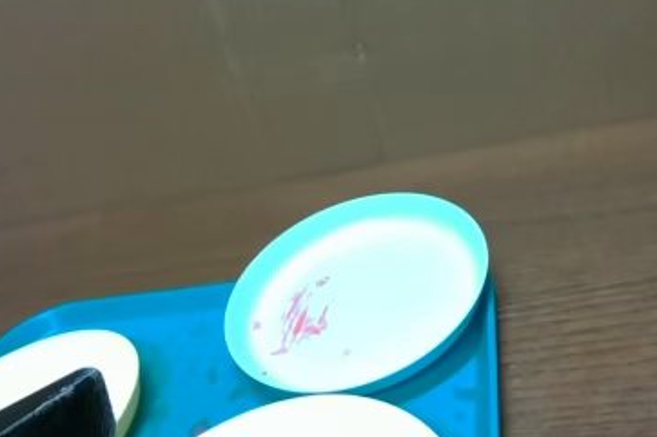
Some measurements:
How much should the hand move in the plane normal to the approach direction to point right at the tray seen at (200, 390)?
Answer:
Left by 125 millimeters, then down by 209 millimeters
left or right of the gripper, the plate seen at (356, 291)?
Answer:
Left
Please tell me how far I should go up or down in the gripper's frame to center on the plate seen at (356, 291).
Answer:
Down by 169 millimeters
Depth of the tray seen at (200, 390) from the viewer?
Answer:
382 millimeters
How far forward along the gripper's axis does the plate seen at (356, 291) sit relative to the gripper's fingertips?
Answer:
277 millimeters
